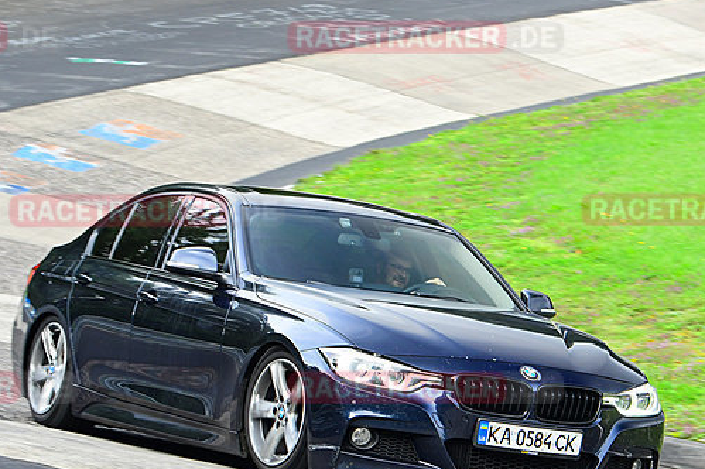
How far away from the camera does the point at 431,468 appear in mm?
14250

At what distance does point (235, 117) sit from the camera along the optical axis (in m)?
38.7

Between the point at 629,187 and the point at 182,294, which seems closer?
the point at 182,294

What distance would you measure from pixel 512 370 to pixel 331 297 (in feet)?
4.38

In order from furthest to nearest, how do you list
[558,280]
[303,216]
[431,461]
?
[558,280], [303,216], [431,461]

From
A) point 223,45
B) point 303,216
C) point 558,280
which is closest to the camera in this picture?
point 303,216

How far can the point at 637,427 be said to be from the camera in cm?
1530

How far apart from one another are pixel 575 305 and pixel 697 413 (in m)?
5.31

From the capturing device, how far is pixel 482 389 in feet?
47.5

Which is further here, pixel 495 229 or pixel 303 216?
pixel 495 229

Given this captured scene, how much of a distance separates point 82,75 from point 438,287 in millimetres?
24752

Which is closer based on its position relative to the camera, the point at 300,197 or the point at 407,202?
the point at 300,197

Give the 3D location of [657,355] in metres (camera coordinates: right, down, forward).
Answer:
(2.25, 0.89, 22.92)

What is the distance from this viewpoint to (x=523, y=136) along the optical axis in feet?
125

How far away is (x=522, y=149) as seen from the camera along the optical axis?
121 feet

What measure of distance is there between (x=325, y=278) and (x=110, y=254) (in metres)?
2.46

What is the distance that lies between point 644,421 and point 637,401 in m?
0.11

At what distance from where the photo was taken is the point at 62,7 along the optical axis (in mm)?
49326

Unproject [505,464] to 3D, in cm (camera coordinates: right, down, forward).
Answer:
(71, 107, 1451)

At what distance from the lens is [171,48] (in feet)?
146

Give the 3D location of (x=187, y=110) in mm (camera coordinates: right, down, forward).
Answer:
(-2059, -1540, 38786)

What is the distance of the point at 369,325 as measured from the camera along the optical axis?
1486 cm

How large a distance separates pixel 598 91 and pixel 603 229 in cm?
1365
